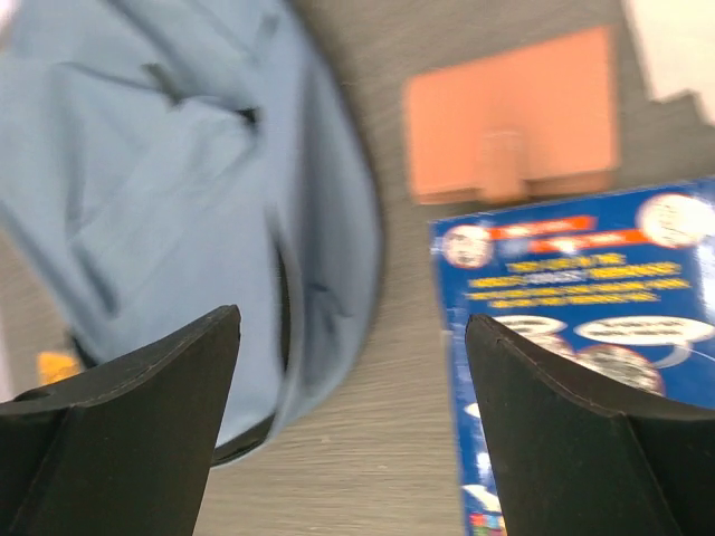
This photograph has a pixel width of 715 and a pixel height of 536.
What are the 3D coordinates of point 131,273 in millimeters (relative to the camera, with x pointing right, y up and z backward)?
(-202, -5, -385)

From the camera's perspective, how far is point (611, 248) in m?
0.201

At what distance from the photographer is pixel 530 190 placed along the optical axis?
228mm

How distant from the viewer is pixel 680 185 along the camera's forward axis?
187mm

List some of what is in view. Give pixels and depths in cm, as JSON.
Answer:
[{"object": "salmon card", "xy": [512, 112], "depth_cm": 22.6}]

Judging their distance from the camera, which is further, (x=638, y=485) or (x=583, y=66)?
(x=583, y=66)

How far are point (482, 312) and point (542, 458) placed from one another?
14.8 centimetres

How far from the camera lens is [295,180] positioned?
0.908 feet

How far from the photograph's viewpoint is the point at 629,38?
213 mm

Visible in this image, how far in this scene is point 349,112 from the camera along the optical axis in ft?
0.990

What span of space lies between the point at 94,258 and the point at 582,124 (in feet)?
1.271

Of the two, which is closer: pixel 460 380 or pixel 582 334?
pixel 582 334

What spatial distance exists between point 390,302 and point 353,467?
127mm

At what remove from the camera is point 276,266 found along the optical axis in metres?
0.299

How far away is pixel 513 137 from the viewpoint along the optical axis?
22.5cm

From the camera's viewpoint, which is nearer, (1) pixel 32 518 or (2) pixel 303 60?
(1) pixel 32 518

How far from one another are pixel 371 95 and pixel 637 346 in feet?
0.703

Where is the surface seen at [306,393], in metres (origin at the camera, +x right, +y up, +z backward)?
(-0.036, -0.086, -0.298)
